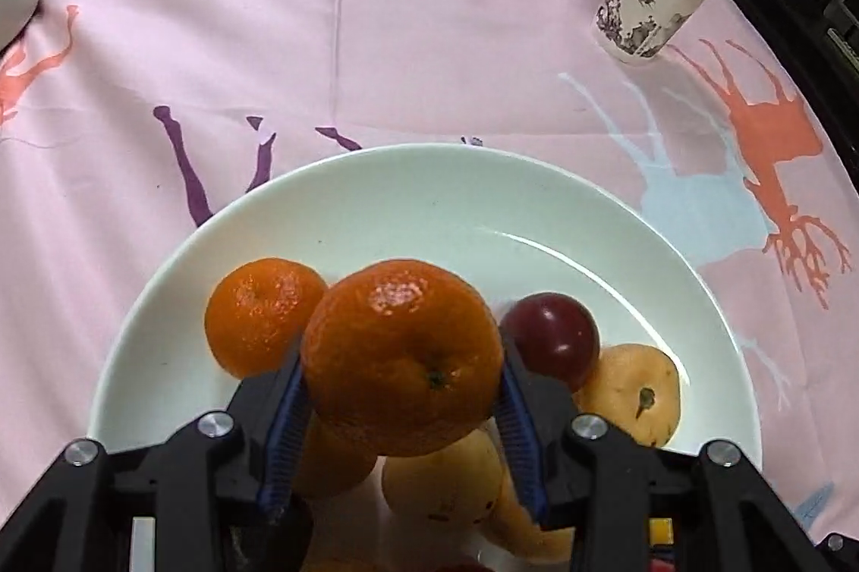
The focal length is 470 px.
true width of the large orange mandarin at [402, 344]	4.3 centimeters.
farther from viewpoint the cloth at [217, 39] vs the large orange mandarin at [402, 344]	The cloth.
